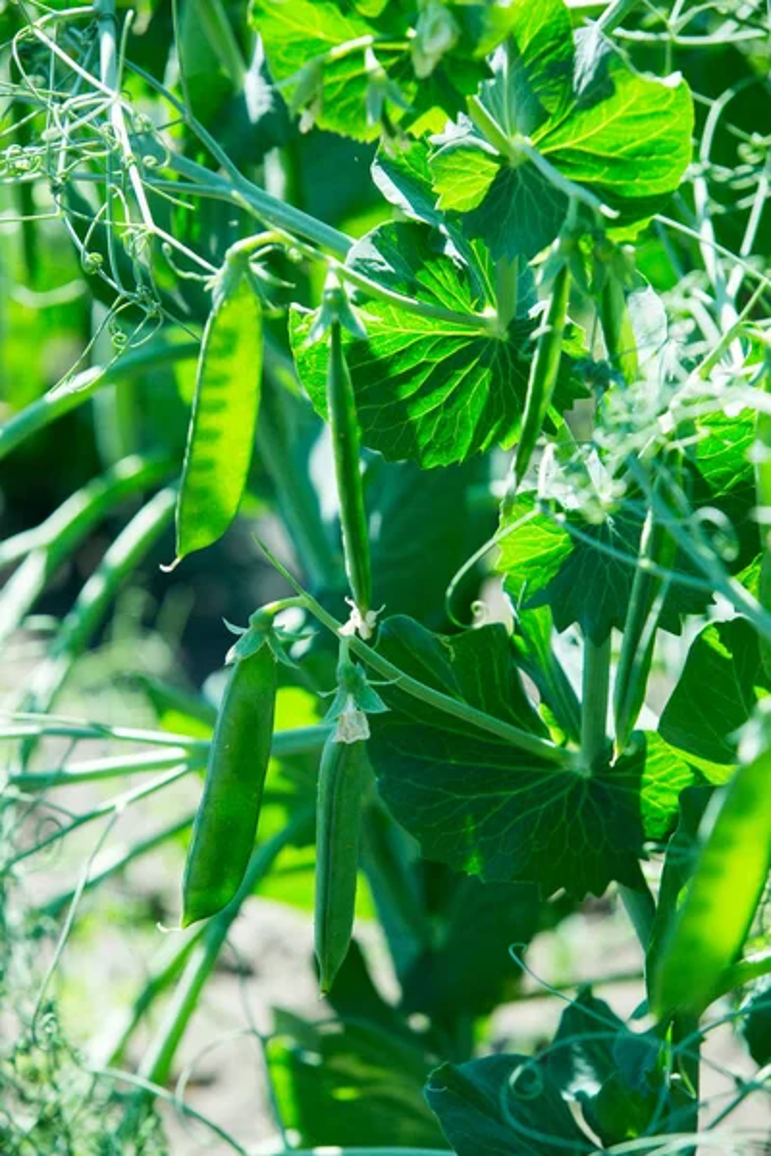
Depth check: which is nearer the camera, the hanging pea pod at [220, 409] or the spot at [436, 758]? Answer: the hanging pea pod at [220, 409]
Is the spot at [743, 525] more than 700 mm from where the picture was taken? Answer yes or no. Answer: no
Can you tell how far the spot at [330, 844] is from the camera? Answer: 50.3 cm
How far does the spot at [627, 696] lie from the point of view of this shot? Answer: 50.6 cm
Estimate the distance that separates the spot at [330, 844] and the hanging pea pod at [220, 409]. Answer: 10.8 cm
